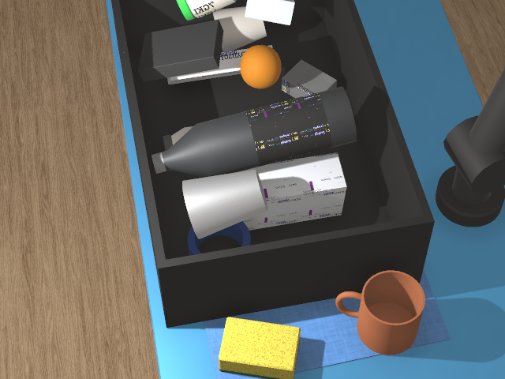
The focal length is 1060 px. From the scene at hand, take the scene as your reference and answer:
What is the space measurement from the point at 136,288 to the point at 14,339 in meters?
0.286

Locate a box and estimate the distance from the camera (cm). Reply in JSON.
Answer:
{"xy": [181, 50], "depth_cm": 176.2}

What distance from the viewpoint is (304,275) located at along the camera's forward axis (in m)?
1.565

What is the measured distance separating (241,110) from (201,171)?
0.920 feet

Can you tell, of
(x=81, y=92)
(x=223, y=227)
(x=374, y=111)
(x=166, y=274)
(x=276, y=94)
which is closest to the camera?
(x=166, y=274)

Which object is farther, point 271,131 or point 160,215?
point 160,215

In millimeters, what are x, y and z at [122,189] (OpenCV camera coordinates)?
(-310, -1, 2530)

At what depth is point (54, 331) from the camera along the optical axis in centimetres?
230.4

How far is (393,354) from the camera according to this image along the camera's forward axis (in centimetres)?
158.1

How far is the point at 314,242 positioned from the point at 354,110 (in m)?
0.426

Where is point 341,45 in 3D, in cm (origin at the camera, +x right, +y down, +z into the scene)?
(15.7, -25.5, 187.8)

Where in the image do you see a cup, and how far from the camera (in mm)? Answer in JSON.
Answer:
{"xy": [222, 200], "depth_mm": 1557}

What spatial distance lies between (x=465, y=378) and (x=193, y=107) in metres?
0.666

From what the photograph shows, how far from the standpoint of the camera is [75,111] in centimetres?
267.3

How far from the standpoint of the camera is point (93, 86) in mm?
2723

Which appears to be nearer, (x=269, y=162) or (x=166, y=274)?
(x=166, y=274)

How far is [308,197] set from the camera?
1.653 m

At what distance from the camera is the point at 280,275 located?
1553 mm

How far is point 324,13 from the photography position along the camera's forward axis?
1.974 meters
